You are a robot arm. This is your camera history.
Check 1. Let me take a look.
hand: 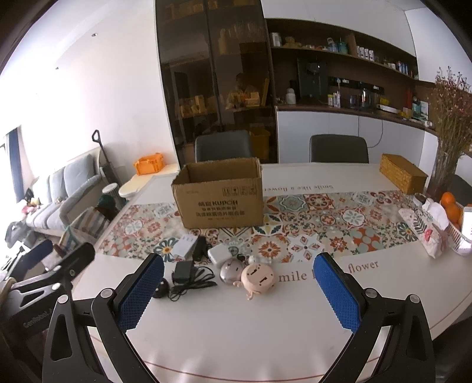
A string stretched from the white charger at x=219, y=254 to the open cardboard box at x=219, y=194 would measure 14.7 cm.
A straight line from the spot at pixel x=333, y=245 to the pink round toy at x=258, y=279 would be 22.3 cm long.
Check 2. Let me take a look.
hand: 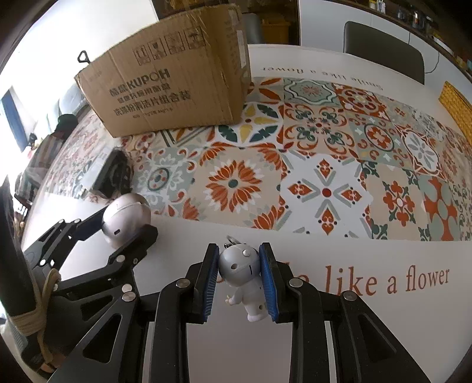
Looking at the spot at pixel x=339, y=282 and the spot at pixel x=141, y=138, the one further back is the spot at pixel x=141, y=138.
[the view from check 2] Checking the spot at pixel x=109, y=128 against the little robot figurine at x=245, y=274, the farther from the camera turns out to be the spot at pixel x=109, y=128.
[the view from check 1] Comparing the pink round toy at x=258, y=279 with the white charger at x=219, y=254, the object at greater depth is the white charger.
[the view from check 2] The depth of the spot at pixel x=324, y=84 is 25.0 cm.
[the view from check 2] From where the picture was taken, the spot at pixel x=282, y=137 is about 19.7 cm away.
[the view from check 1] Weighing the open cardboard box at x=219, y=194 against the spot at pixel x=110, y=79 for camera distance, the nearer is the open cardboard box at x=219, y=194.
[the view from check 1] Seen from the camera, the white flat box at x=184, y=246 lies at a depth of 44.9 cm.
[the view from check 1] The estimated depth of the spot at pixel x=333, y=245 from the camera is 40.8 cm.
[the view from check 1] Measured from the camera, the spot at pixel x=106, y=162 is 167.7 cm away.
